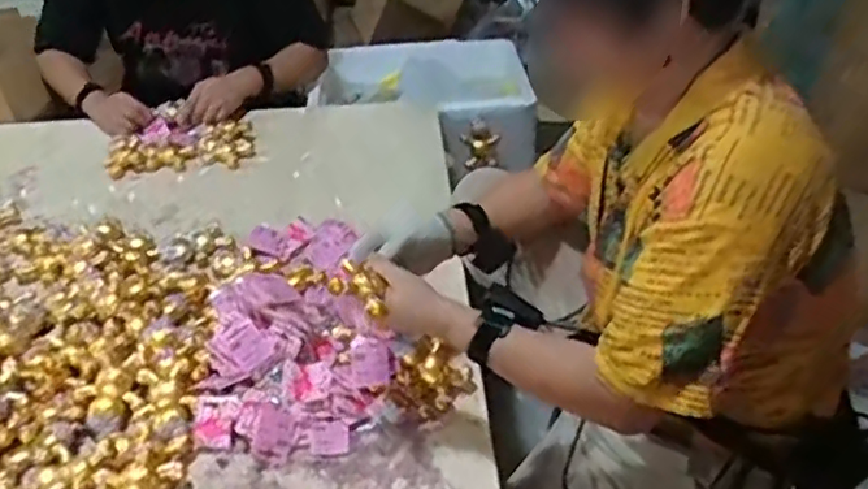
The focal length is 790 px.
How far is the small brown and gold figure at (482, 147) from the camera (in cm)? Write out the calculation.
Endpoints: (477, 118), (477, 168)
Physical size ≈ 10.4 cm
Apparent size = 168 − 118 = 50 px
Distance = focal length × physical size ÷ apparent size = 790 × 10.4 ÷ 50 = 164.3 cm
